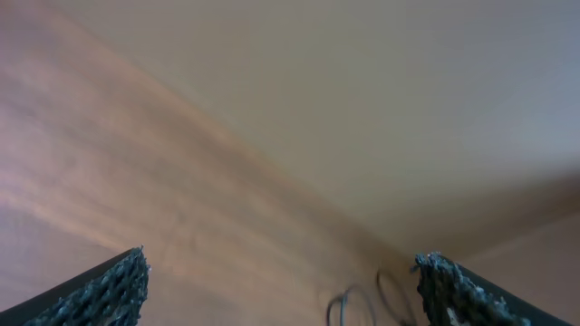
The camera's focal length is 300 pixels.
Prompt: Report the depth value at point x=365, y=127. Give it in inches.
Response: about 27.3 inches

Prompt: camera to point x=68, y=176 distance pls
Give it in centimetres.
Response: about 38.5 centimetres

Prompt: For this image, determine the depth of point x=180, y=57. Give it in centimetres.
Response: about 59.6 centimetres

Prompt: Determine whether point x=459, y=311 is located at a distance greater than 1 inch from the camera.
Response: yes

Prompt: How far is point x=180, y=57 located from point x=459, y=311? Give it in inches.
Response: about 25.1 inches

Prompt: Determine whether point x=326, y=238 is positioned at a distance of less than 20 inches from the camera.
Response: no

